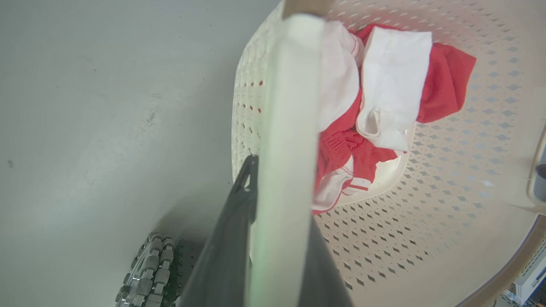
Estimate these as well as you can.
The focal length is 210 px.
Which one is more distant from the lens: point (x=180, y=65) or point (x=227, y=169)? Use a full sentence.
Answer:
Of point (x=180, y=65) and point (x=227, y=169), the one farther from the camera is point (x=227, y=169).
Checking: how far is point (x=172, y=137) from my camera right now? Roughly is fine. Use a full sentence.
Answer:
Point (x=172, y=137) sits 38 cm from the camera.
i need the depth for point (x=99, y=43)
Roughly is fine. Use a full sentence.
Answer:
Point (x=99, y=43) appears at a camera distance of 32 cm.
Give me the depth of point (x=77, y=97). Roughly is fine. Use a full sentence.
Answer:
Point (x=77, y=97) lies at roughly 32 cm from the camera.
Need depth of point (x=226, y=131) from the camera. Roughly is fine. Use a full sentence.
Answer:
Point (x=226, y=131) lies at roughly 40 cm from the camera.
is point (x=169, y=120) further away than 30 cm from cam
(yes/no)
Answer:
yes
